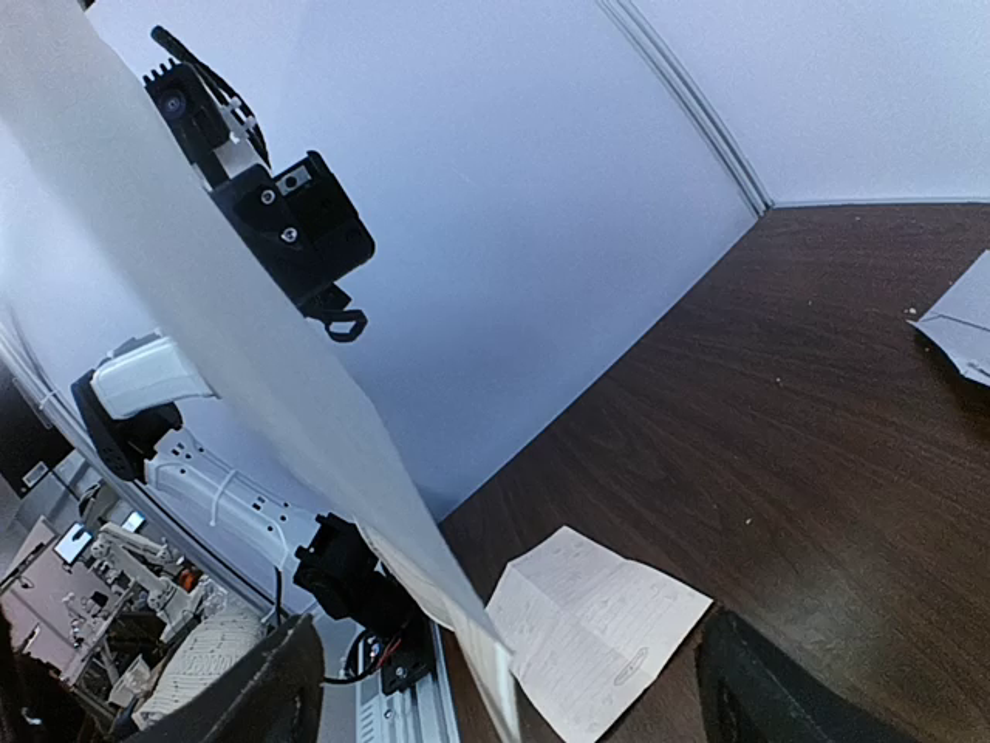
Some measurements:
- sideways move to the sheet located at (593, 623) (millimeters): right: 66
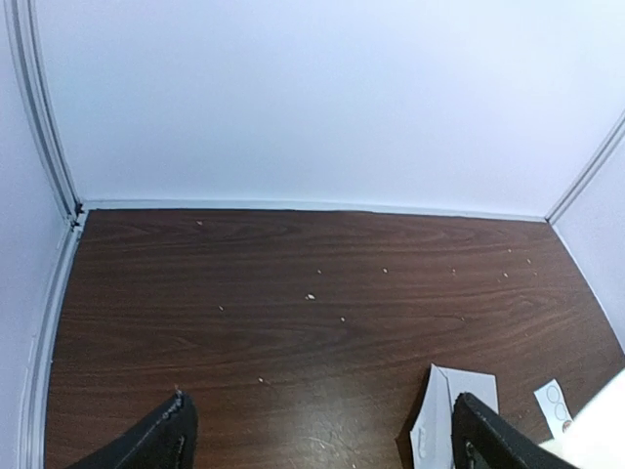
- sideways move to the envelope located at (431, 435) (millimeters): right: 139
